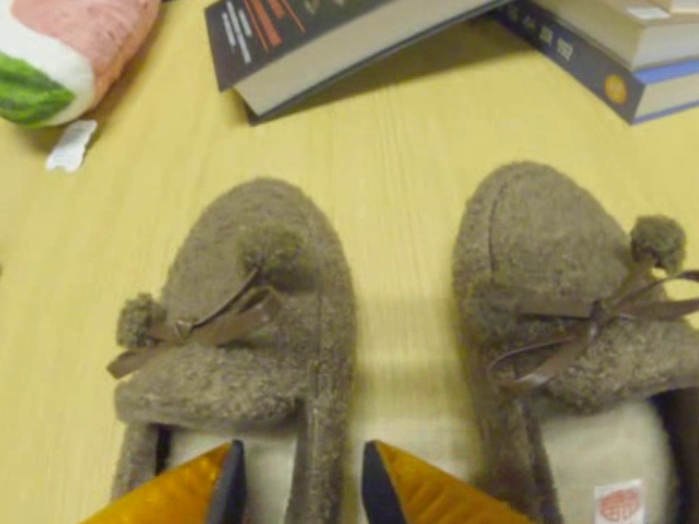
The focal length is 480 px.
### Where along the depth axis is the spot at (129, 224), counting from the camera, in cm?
26.4

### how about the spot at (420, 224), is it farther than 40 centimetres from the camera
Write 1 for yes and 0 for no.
0

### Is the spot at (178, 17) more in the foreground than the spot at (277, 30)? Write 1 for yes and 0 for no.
0

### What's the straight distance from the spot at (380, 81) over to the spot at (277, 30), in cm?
8.9

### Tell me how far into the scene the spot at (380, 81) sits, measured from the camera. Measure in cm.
34.0

